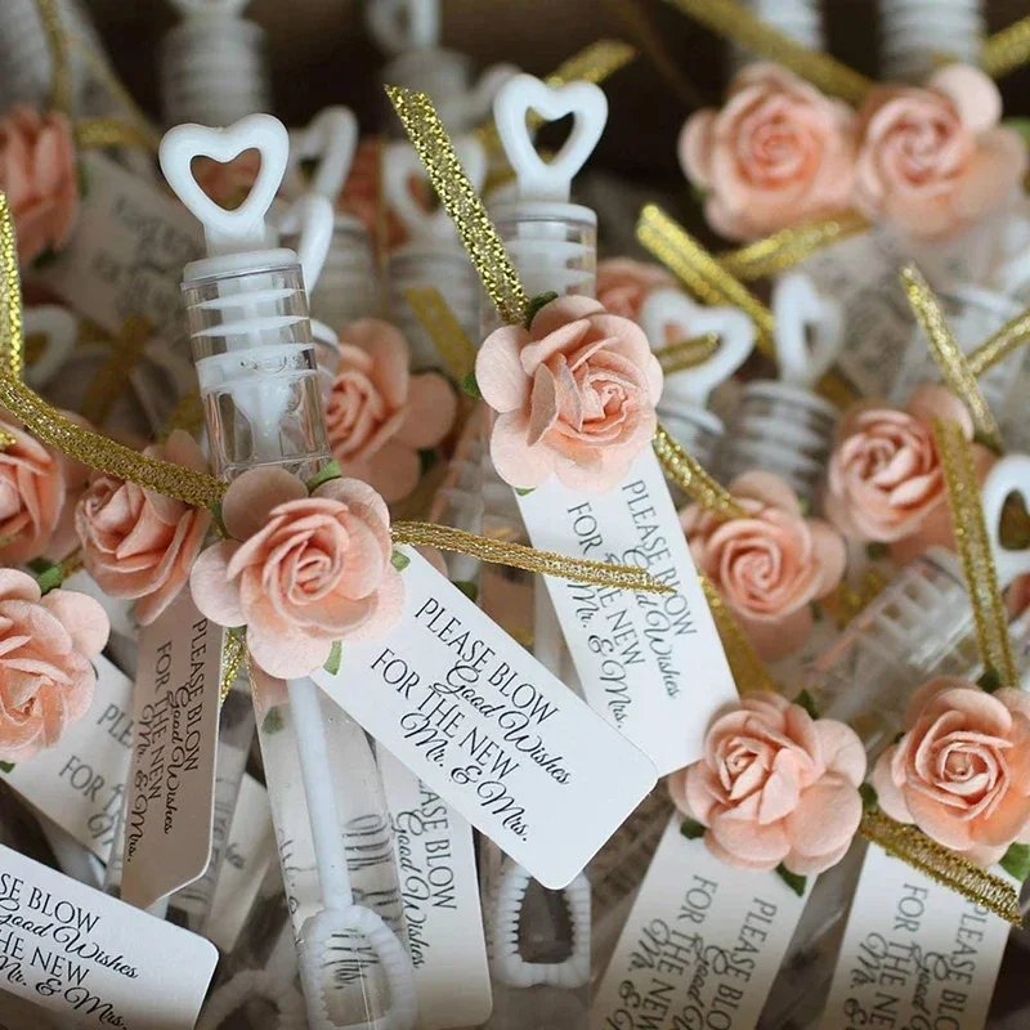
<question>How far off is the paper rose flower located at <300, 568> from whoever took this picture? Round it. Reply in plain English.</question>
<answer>The z-distance from the camera to the paper rose flower located at <300, 568> is 9 inches.</answer>
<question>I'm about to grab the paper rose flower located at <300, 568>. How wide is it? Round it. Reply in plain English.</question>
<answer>For the paper rose flower located at <300, 568>, the width is 1 inch.</answer>
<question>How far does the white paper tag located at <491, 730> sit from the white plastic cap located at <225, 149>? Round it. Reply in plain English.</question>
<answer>The distance from the white plastic cap located at <225, 149> to the white paper tag located at <491, 730> is 3 inches.</answer>
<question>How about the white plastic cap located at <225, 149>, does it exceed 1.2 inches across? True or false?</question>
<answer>false</answer>
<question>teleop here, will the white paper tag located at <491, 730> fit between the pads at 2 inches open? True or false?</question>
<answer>true</answer>
